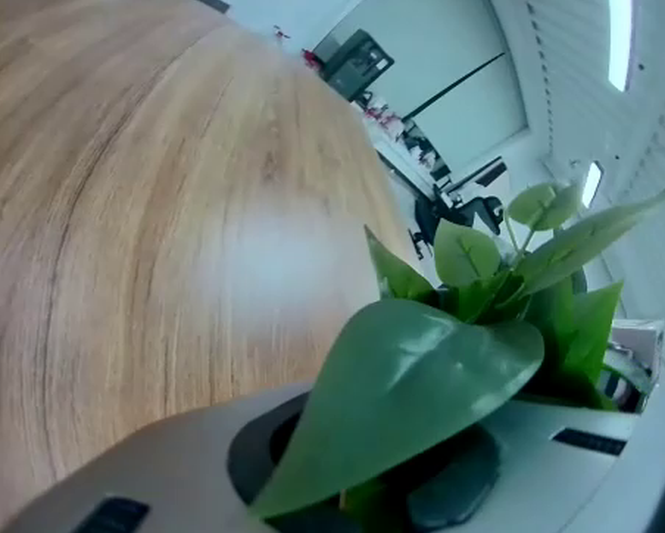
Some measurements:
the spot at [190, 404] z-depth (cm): 12
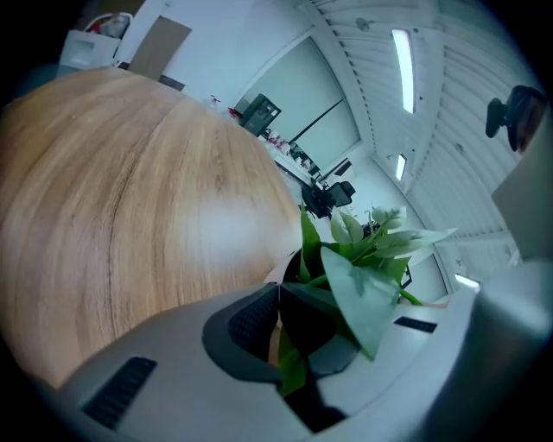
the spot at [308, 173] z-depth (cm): 462
